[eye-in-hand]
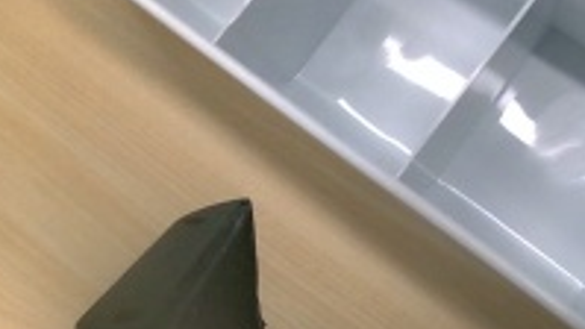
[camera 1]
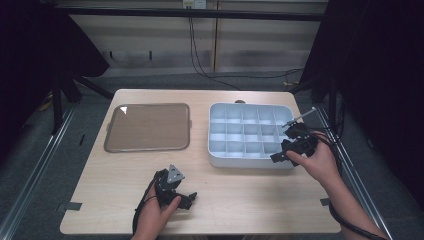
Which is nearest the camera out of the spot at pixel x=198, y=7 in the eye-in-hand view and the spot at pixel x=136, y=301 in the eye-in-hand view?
The spot at pixel x=136, y=301 in the eye-in-hand view
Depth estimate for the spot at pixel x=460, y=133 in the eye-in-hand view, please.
About 7.4in
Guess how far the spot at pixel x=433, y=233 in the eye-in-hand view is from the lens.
About 8.2in
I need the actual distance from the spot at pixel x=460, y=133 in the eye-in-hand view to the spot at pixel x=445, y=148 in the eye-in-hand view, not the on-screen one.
About 0.3in
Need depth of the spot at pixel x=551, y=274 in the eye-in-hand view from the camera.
About 7.5in
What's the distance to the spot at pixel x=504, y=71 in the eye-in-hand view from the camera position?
About 7.3in
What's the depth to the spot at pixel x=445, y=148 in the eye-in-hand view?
About 7.3in
